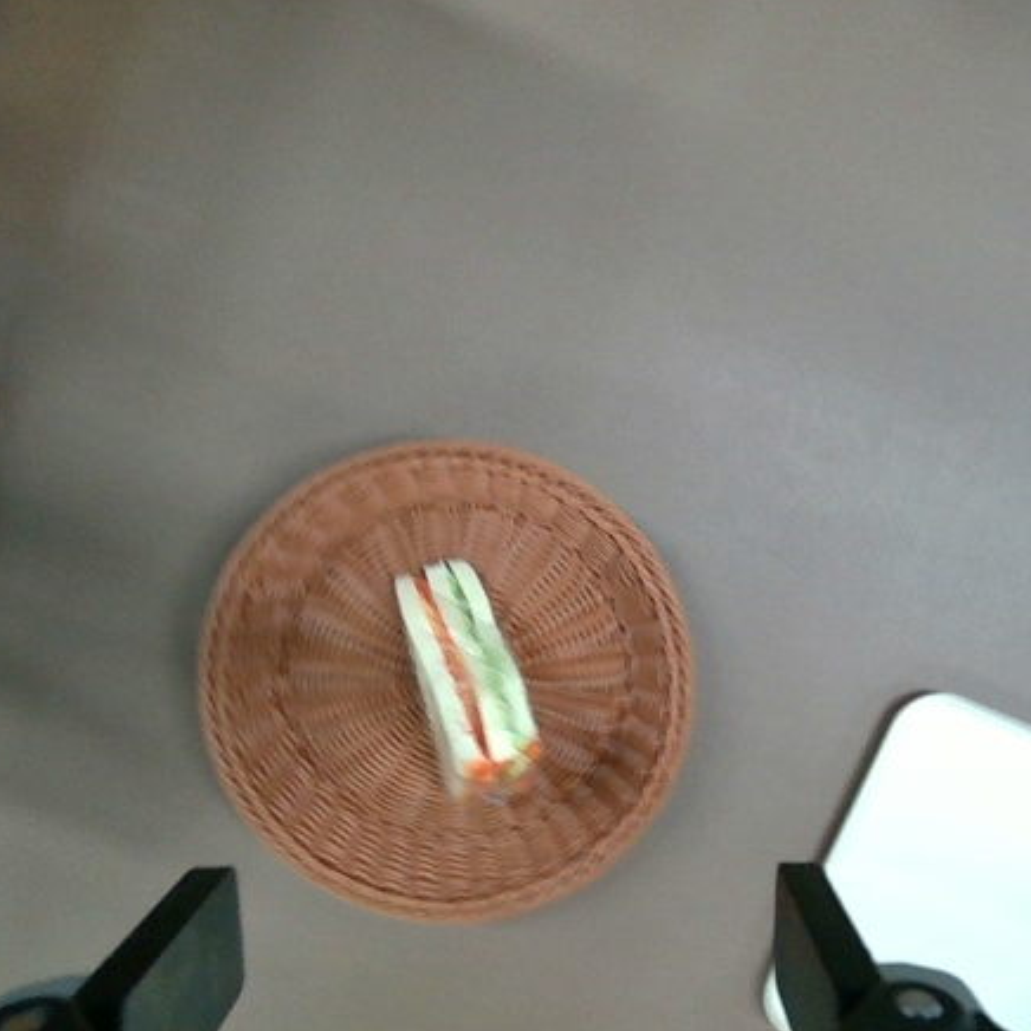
The estimated width of the sandwich is 5 centimeters.
Of the basket and the sandwich, the one sitting further away is the basket.
The estimated length of the sandwich is 16 centimeters.
The real-world distance between the sandwich located at (469, 672) and the basket located at (308, 774) is approximately 16 centimeters.
